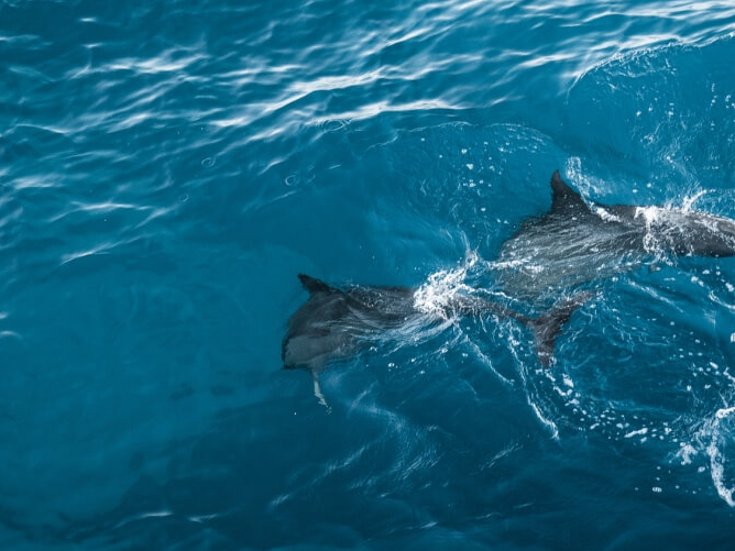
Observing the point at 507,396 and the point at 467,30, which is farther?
the point at 467,30

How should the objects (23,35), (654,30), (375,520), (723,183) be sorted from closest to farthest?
(375,520), (723,183), (654,30), (23,35)

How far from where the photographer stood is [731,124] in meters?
9.83

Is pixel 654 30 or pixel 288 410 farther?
pixel 654 30

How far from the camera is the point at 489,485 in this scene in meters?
7.64

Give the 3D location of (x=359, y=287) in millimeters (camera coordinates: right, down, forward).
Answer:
(-74, 133, 9481)

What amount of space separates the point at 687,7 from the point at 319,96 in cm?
557

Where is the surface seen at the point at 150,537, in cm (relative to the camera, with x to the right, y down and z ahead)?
(-204, 250, 832)

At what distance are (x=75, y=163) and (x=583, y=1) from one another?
7753 millimetres

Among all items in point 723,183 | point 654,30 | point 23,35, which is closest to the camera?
point 723,183

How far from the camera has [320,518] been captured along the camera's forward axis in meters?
7.90

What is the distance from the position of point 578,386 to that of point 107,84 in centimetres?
842

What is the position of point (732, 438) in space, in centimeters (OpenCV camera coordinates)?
(334, 150, 721)

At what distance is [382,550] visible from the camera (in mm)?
7536

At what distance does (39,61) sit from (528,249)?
8.26 metres

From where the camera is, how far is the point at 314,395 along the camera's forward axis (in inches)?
347

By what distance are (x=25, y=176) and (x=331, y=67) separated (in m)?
4.43

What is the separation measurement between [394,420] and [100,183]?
5.65m

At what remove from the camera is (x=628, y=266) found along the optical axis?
8.65 m

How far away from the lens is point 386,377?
867 cm

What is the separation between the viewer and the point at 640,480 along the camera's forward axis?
7.25 m

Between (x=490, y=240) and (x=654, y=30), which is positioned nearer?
(x=490, y=240)

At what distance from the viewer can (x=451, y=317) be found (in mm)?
8884
